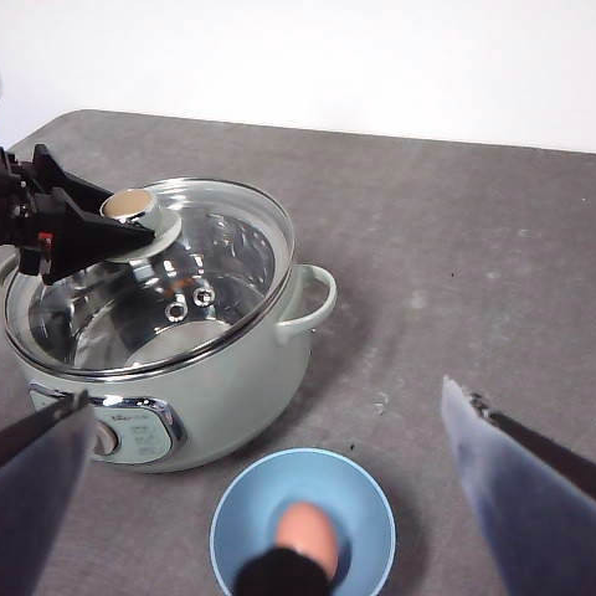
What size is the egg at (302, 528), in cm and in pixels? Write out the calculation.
Physical span ~ 4.3 cm
Endpoints: (282, 516), (337, 550)
Span in the image = sqrt((337 - 282)**2 + (550 - 516)**2) = 65 px
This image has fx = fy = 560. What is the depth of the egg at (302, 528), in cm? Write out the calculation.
Distance from the camera = focal length * physical span / span in the image = 560 * 4.3 / 65 = 37.0 cm
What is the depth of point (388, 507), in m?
0.368
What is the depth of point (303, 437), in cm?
47.9
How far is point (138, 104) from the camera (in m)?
1.008
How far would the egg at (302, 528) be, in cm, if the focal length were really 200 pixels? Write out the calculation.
Distance from the camera = focal length * physical span / span in the image = 200 * 4.3 / 65 = 13.2 cm
